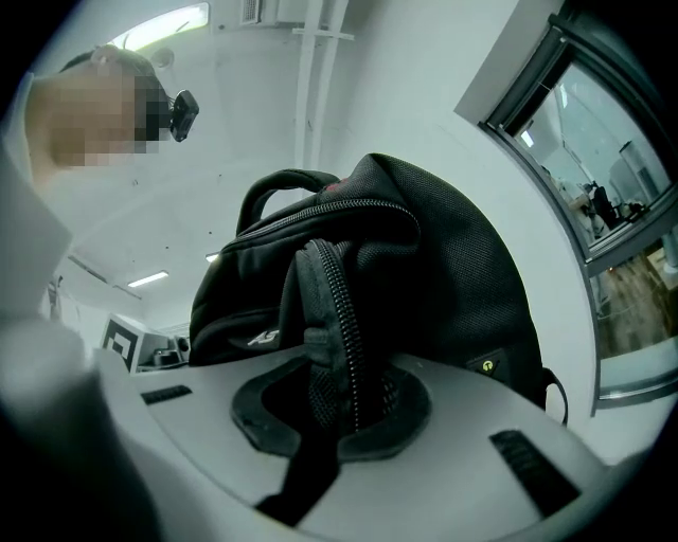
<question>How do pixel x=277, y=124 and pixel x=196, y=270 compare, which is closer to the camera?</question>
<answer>pixel x=277, y=124</answer>
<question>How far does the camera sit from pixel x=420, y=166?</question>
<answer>about 0.75 meters</answer>
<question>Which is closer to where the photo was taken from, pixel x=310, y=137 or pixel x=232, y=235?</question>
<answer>pixel x=310, y=137</answer>
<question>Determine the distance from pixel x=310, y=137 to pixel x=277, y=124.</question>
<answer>about 0.60 meters</answer>
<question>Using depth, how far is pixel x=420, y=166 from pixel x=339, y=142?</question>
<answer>about 1.19 meters</answer>
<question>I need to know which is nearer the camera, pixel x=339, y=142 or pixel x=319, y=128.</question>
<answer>pixel x=319, y=128</answer>
